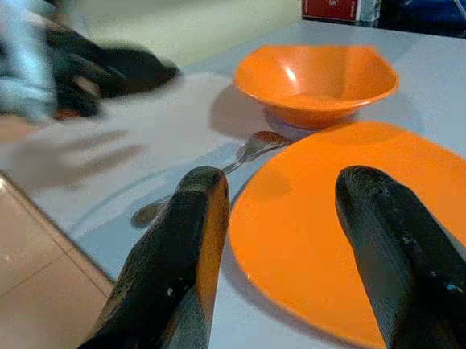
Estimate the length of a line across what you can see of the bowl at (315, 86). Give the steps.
Actual span ≈ 16.5 cm
Endpoints: (236, 86), (396, 88)
Span in pixels = √((396 - 236)² + (88 - 86)²) = 160 px
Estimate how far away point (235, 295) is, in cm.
19.5
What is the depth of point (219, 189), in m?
0.089
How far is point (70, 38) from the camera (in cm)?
19.8
